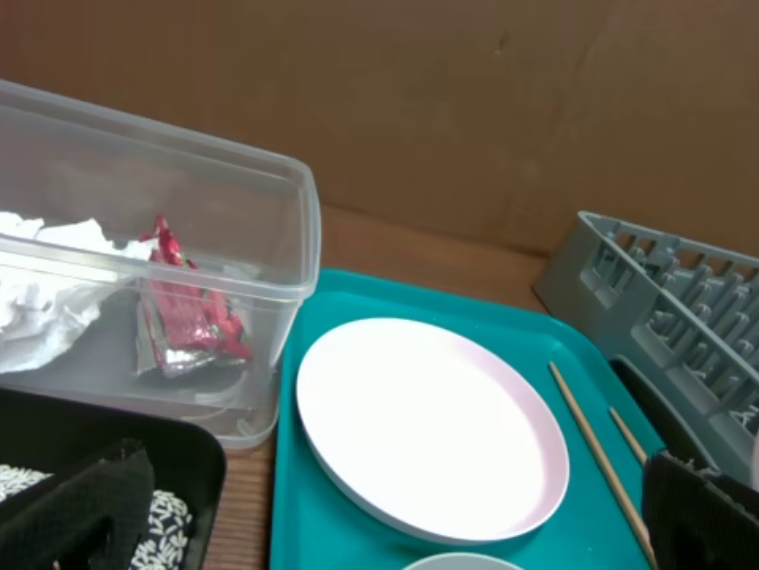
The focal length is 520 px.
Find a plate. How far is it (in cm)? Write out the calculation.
Location: (432, 428)
Opposite edges: (306, 356), (555, 510)
Size in the image = √((555 − 306)² + (510 − 356)²) = 293 px
True size ≈ 18.0 cm
Depth = focal length × true size / size in the image = 520 × 18.0 / 293 = 31.9 cm
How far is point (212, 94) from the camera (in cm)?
53.2
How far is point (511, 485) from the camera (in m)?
0.326
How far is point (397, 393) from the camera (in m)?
0.364
